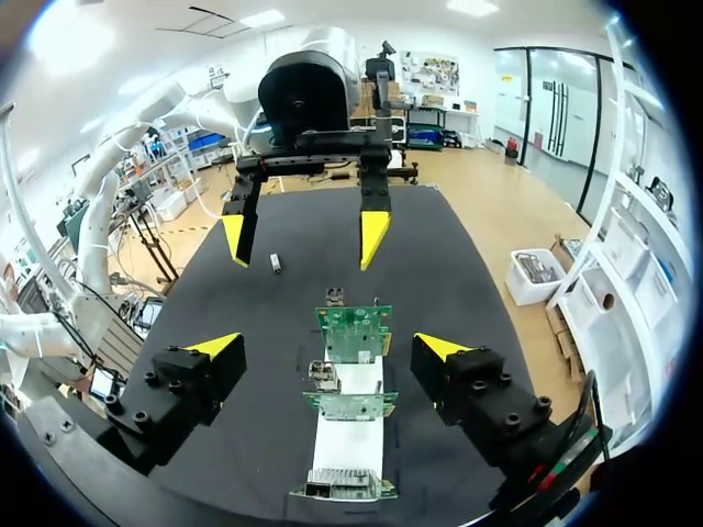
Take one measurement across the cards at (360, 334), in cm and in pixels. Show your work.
Real span ≈ 6.8 cm
Endpoints: (322, 335), (390, 334)
Span in the image = √((390 − 322)² + (335 − 334)²) = 68 px
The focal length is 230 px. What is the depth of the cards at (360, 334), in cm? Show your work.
Distance = focal length × real span ÷ span in the image = 230 × 6.8 ÷ 68 = 23.0 cm
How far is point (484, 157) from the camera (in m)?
3.089
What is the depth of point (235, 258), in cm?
16.2
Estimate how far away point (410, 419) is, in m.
0.223
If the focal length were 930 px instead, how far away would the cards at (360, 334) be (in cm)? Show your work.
Distance = focal length × real span ÷ span in the image = 930 × 6.8 ÷ 68 = 93.0 cm
